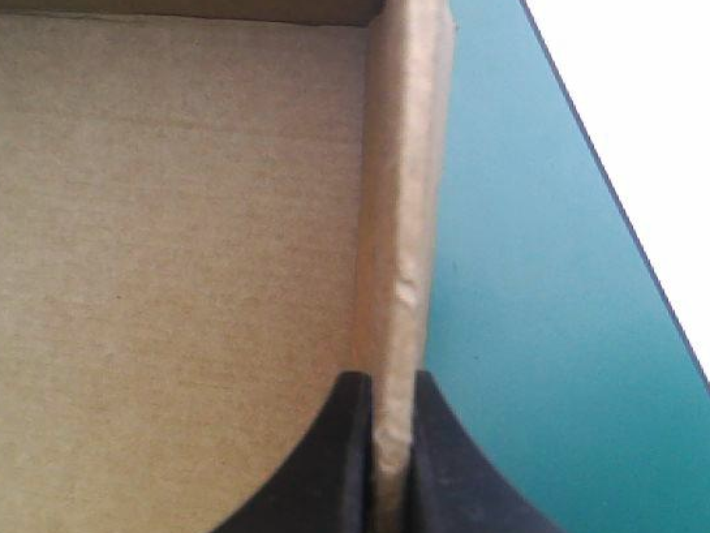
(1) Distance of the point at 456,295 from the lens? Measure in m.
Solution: 0.252
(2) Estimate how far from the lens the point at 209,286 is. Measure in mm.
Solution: 181
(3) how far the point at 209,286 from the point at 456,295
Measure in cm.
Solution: 10.7
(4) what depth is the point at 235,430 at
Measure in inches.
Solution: 7.3
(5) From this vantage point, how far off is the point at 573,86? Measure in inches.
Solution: 9.8
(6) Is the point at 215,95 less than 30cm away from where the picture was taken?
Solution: yep
